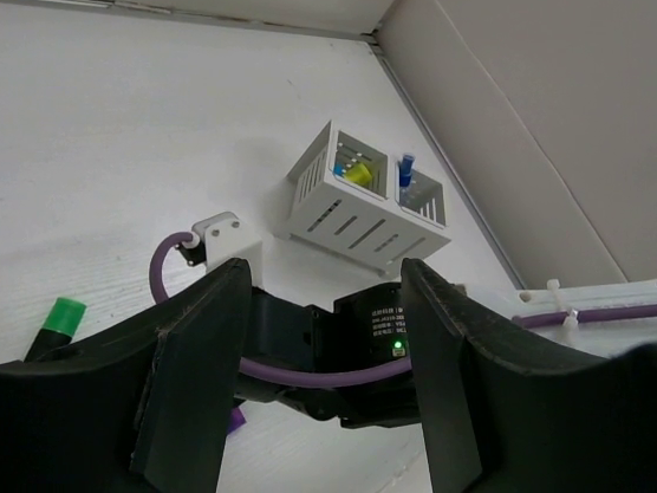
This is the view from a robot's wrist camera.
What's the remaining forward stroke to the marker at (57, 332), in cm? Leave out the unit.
9.1
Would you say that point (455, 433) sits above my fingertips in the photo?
no
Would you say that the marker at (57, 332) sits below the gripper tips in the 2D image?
yes
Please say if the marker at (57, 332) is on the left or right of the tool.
left
